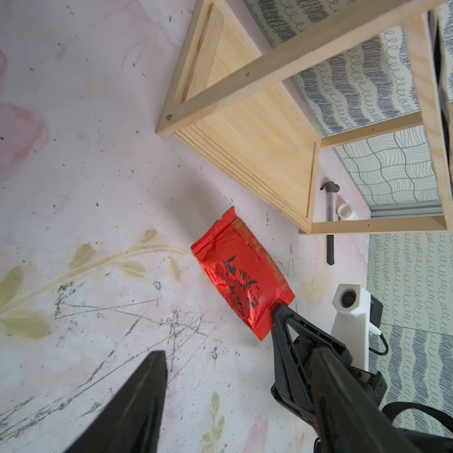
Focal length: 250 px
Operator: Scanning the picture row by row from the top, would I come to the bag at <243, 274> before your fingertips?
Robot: Yes.
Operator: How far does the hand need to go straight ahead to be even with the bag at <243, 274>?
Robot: 4.6 inches forward.
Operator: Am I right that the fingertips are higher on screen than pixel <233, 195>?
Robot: No.
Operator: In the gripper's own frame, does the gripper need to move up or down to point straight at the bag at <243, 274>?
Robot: Down.
